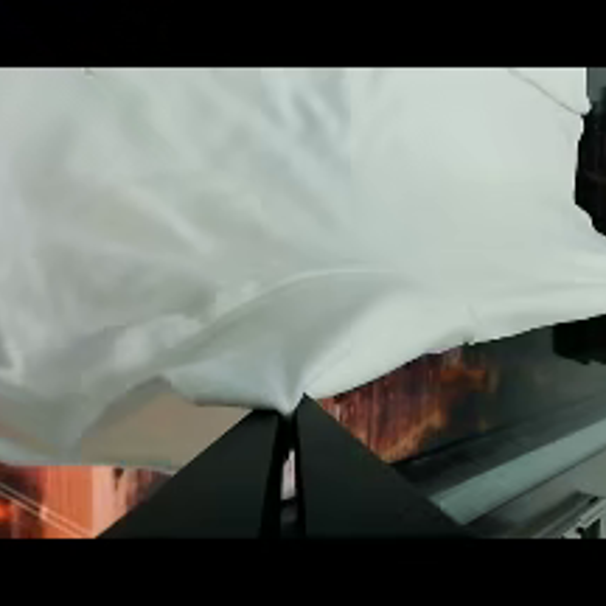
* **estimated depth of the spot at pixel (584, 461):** 0.813 m
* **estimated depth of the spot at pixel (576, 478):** 0.795 m
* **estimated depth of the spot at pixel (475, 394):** 0.619 m
